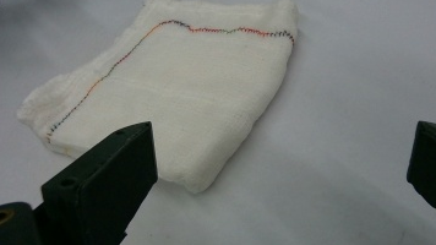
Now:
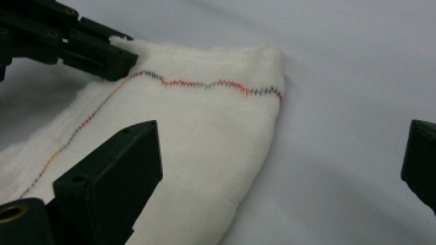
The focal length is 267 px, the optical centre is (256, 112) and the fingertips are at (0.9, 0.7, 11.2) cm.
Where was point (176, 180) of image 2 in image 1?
[202, 99]
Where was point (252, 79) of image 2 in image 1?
[267, 25]
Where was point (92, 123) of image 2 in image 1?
[128, 59]
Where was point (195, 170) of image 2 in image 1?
[218, 91]
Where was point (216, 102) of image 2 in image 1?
[236, 42]
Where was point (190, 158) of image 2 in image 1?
[214, 83]
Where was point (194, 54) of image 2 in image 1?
[217, 8]
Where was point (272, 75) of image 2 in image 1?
[285, 21]
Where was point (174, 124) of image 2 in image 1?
[201, 58]
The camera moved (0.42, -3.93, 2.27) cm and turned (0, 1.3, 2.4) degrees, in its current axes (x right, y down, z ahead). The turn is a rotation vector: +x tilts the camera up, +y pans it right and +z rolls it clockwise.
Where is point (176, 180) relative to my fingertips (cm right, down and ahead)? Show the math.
Match in image 1: (202, 99)
Lens distortion: small
Without the rotation = (202, 99) rotated by (0, -1.3, -2.4) degrees = (195, 101)
Disparity in y = 101 − 180 = -79 px
Pixels from centre = 101 − 112 = -11 px
Depth = (focal length × move down − pixels from centre × move ahead) / disparity = (267 × (-3.93) − (-11) × 2.27) / (-79) = (-1049.31 − (-24.97)) / (-79) = -1024.34 / (-79) = 13.0 cm
Right of the camera = (x − centre x) × depth / focal length = (176 − 256) × 13.0 / 267 = -3.9 cm
Down from the camera = (y − centre y) × depth / focal length = (180 − 112) × 13.0 / 267 = 3.3 cm
Offset = (right, down, depth) − fingertips = (-3.9, 3.3, 13.0) − (0.9, 0.7, 11.2) = (-4.8, 2.6, 1.8) cm
Between the fingers? no
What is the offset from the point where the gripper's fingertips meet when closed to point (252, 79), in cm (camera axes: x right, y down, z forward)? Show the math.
Match in image 1: (267, 25)
Lens distortion: small
Without the rotation = (267, 25) rotated by (0, -1.3, -2.4) degrees = (257, 25)
Disparity in y = 25 − 79 = -54 px
Pixels from centre = 25 − 112 = -87 px
Depth = (focal length × move down − pixels from centre × move ahead) / disparity = (267 × (-3.93) − (-87) × 2.27) / (-54) = (-1049.31 − (-197.49)) / (-54) = -851.82 / (-54) = 15.8 cm
Right of the camera = (x − centre x) × depth / focal length = (252 − 256) × 15.8 / 267 = -0.2 cm
Down from the camera = (y − centre y) × depth / focal length = (79 − 112) × 15.8 / 267 = -2.0 cm
Offset = (right, down, depth) − fingertips = (-0.2, -2.0, 15.8) − (0.9, 0.7, 11.2) = (-1.1, -2.7, 4.6) cm
Between the fingers? no
